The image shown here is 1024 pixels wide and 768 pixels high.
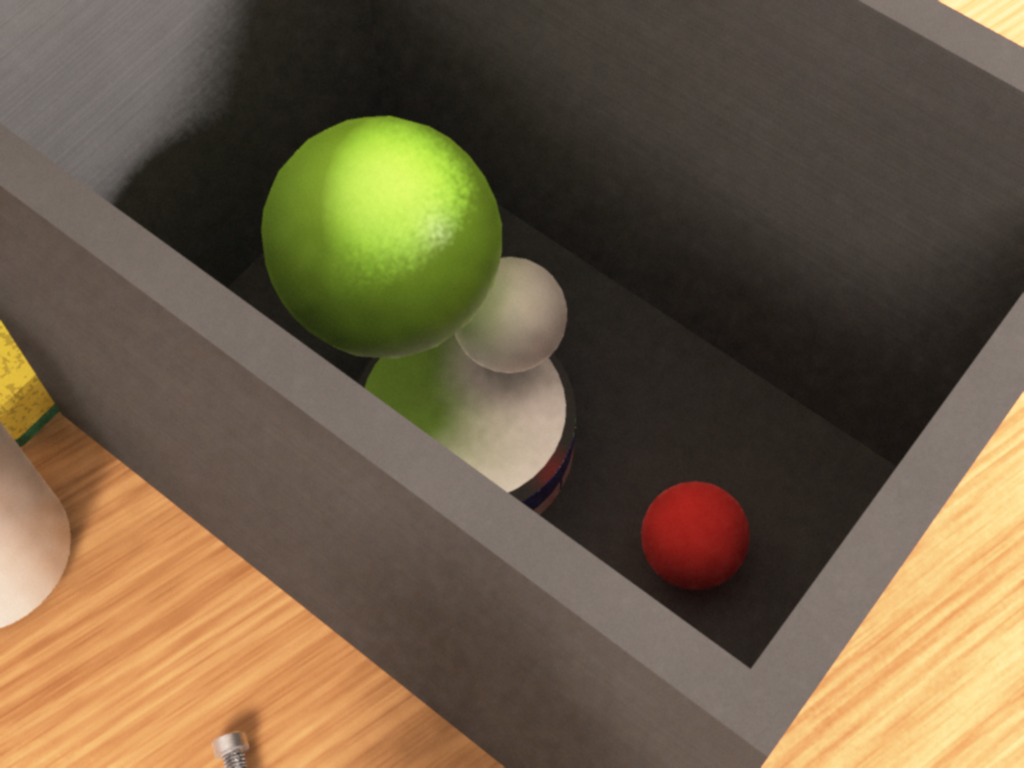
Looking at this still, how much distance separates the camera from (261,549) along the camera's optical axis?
0.51 metres

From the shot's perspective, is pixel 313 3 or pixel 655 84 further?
pixel 313 3

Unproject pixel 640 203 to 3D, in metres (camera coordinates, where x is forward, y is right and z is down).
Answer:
(0.546, 0.049, -0.068)

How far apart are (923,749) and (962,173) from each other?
21.9cm

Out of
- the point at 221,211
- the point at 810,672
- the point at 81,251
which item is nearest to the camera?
the point at 810,672

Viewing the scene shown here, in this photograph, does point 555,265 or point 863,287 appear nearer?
point 863,287

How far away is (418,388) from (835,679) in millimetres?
189

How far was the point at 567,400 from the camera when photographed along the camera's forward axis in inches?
21.35

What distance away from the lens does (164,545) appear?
1.824ft

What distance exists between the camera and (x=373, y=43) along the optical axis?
1.928ft

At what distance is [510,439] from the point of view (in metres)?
0.53

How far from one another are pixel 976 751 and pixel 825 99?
246 mm

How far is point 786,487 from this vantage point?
56.3 centimetres

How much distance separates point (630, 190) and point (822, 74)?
129 mm

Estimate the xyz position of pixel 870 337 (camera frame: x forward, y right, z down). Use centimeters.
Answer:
(51.2, 12.7, -1.7)

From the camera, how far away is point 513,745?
18.72 inches

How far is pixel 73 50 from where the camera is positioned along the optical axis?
0.44 m
